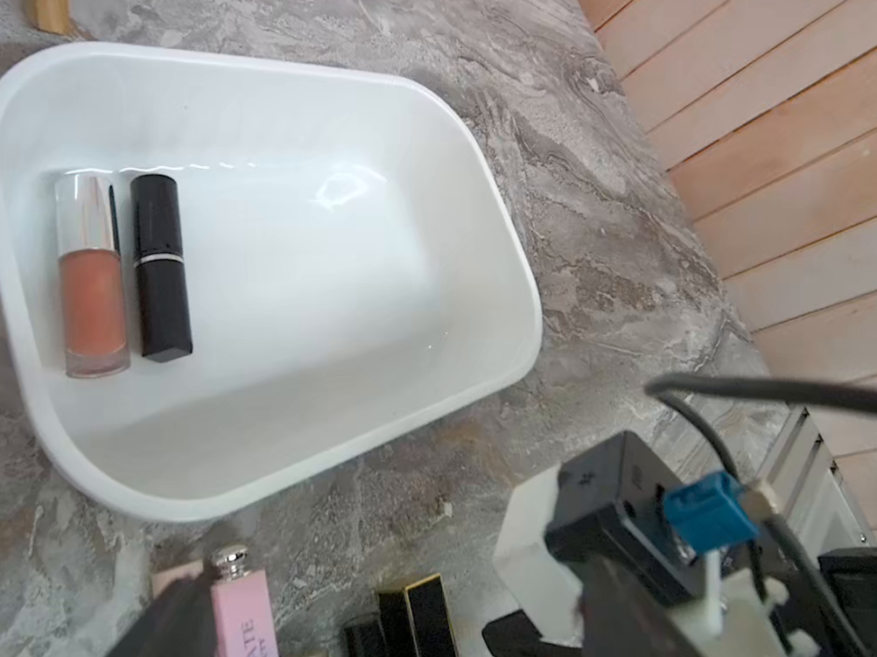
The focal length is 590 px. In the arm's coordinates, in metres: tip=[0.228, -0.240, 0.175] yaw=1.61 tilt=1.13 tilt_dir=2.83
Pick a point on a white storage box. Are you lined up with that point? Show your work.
White storage box: at (518, 287)
Where the gripper would land if lowered straight down: (129, 621)
Offset right in the image: about 0.152 m
Offset up in the image: about 0.145 m
Image right, in the arm's axes = (cos(yaw), sin(yaw)) = (cos(1.61), sin(1.61)) = (-0.039, 0.999)
Image up, in the arm's axes = (-sin(yaw), cos(yaw)) = (-0.999, -0.039)
Move = offset right * image right + offset up * image up = 0.152 * (-0.039, 0.999) + 0.145 * (-0.999, -0.039) = (-0.151, 0.146) m
Target = tip + move = (0.228, -0.240) + (-0.151, 0.146) = (0.077, -0.094) m
Length of the move = sqrt((-0.151)^2 + 0.146^2) = 0.210 m
Lined up (within 0.02 m)? 0.210 >= 0.02, so no
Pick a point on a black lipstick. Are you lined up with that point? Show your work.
Black lipstick: at (159, 269)
Where the gripper would land if lowered straight down: (129, 621)
Offset right in the image: about -0.020 m (measured parallel to the ground, though from here the point appears right of the landing spot)
Offset up in the image: about 0.116 m
Image right, in the arm's axes = (cos(yaw), sin(yaw)) = (cos(1.61), sin(1.61)) = (-0.039, 0.999)
Image up, in the arm's axes = (-sin(yaw), cos(yaw)) = (-0.999, -0.039)
Move = offset right * image right + offset up * image up = -0.020 * (-0.039, 0.999) + 0.116 * (-0.999, -0.039) = (-0.115, -0.025) m
Target = tip + move = (0.228, -0.240) + (-0.115, -0.025) = (0.113, -0.265) m
Length of the move = sqrt((-0.115)^2 + (-0.025)^2) = 0.118 m
Lined up (within 0.02 m)? 0.118 >= 0.02, so no
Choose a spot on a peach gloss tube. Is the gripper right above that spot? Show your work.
Peach gloss tube: at (93, 287)
Where the gripper would land if lowered straight down: (129, 621)
Offset right in the image: about -0.041 m
Offset up in the image: about 0.102 m
Image right, in the arm's axes = (cos(yaw), sin(yaw)) = (cos(1.61), sin(1.61)) = (-0.039, 0.999)
Image up, in the arm's axes = (-sin(yaw), cos(yaw)) = (-0.999, -0.039)
Move = offset right * image right + offset up * image up = -0.041 * (-0.039, 0.999) + 0.102 * (-0.999, -0.039) = (-0.100, -0.045) m
Target = tip + move = (0.228, -0.240) + (-0.100, -0.045) = (0.128, -0.285) m
Length of the move = sqrt((-0.100)^2 + (-0.045)^2) = 0.110 m
Lined up (within 0.02 m)? 0.110 >= 0.02, so no
